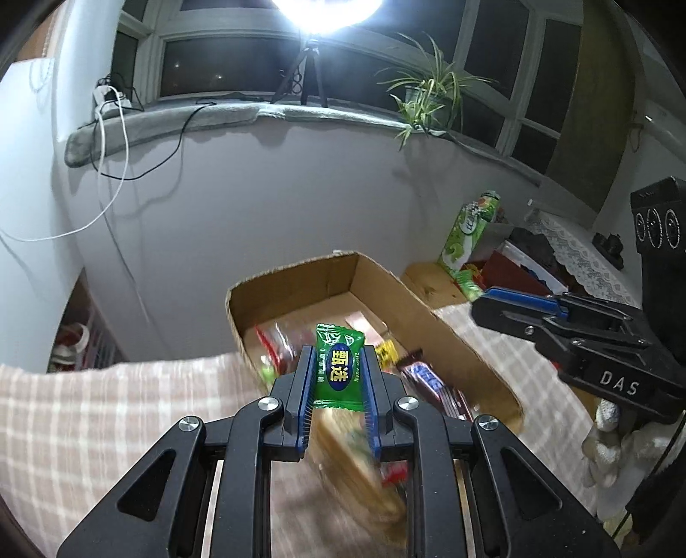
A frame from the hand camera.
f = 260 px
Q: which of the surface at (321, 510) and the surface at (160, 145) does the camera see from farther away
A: surface at (160, 145)
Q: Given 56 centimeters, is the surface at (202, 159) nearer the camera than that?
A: Yes
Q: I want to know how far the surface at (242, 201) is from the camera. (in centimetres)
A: 51.6
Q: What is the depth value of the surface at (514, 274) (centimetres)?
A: 64.6
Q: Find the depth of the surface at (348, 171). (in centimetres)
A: 56.0
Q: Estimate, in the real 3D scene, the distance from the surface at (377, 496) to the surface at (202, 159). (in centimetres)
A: 56.1
